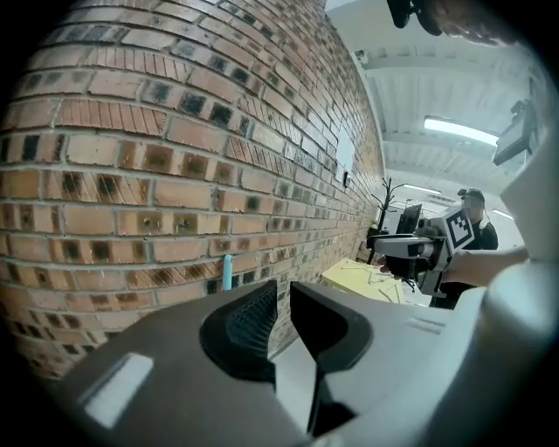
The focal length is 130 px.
Under 140 centimetres from the camera, the spot at pixel x=369, y=211?
nope
Report the depth value at the spot at pixel x=271, y=208. Use cm.
40.3 centimetres
Is the spot at pixel x=250, y=246 less than 70 centimetres out from the lens?
yep
What distance separates the spot at pixel x=220, y=119 from the camera? Use cm.
22.9 centimetres
For this image, determine the depth of the spot at pixel x=192, y=150. Use cm.
21.3 centimetres
What distance is the spot at pixel x=178, y=244 from the camera at? Use cm.
23.7 centimetres
Checking: how far is the spot at pixel x=220, y=106 from my camera right now? Use cm.
21.7 centimetres
